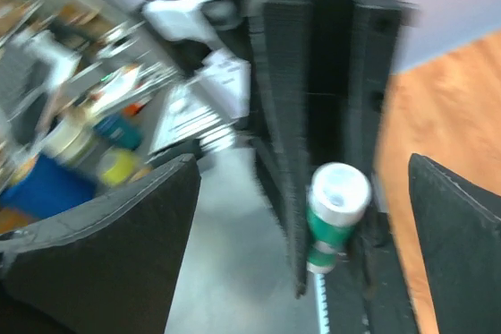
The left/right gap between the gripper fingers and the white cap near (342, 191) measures 2.0 cm right.
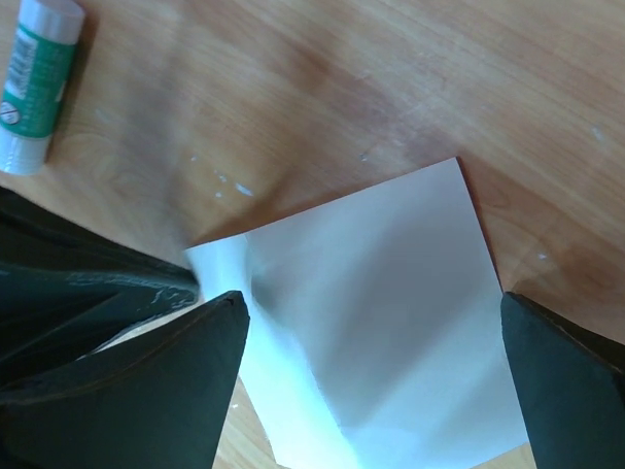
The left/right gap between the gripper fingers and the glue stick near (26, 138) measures 15.1 cm left.
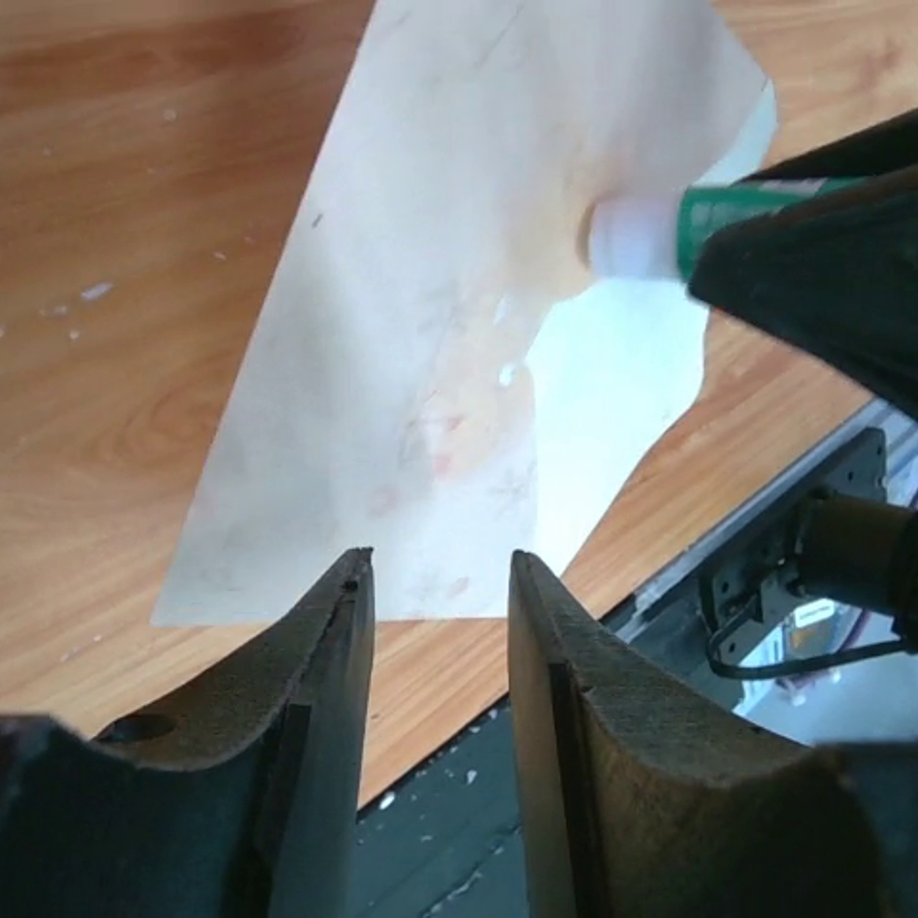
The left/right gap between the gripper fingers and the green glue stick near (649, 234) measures 4.1 cm right.
